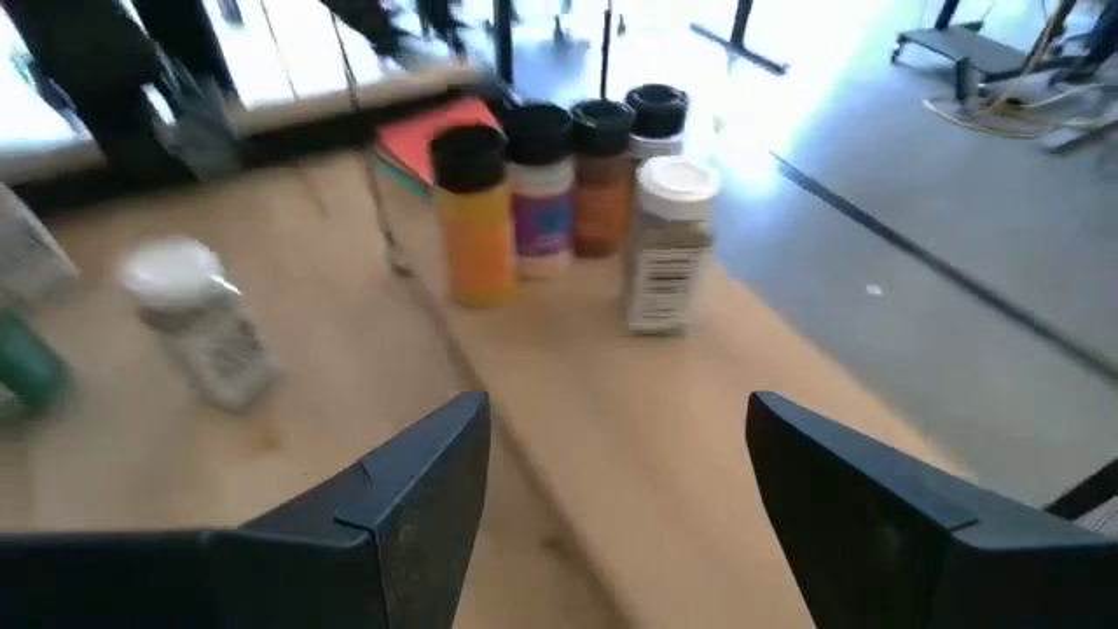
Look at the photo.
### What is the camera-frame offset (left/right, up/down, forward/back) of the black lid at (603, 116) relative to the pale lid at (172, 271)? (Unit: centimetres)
23.8 to the right; 10.1 up; 4.9 forward

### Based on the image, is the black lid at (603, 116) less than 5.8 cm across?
yep

